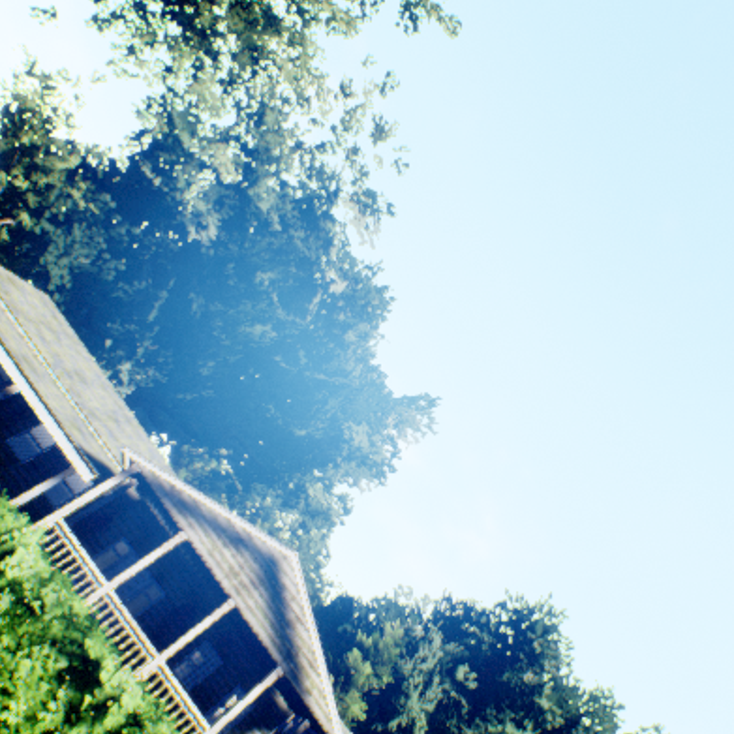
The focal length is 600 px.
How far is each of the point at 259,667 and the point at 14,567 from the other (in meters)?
16.5

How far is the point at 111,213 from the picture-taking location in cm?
5273

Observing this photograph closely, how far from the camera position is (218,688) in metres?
21.4

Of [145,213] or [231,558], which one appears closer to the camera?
[231,558]

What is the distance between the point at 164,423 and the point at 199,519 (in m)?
42.2

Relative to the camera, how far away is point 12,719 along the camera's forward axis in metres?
7.28

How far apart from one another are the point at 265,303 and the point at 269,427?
1265 centimetres

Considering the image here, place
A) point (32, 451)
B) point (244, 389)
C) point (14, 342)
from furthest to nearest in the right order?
point (244, 389), point (32, 451), point (14, 342)

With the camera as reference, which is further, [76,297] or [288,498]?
[288,498]

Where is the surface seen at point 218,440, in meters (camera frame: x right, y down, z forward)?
(-13.69, 7.02, 56.32)

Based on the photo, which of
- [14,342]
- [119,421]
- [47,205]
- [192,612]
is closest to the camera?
[14,342]

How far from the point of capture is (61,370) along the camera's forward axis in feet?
74.8

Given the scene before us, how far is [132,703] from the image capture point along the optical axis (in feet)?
25.8

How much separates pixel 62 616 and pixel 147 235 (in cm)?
4543

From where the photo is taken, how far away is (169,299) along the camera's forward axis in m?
52.9

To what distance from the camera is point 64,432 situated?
1794cm

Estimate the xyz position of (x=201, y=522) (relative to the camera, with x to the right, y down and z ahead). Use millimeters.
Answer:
(-5029, 4841, 18419)

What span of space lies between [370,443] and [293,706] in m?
30.5

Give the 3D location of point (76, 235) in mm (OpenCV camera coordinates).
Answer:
(-21109, -9389, 45551)

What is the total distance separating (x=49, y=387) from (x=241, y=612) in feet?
32.1

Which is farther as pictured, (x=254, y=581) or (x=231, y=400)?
(x=231, y=400)

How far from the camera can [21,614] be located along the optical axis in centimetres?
787

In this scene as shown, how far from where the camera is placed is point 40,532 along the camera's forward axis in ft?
27.3
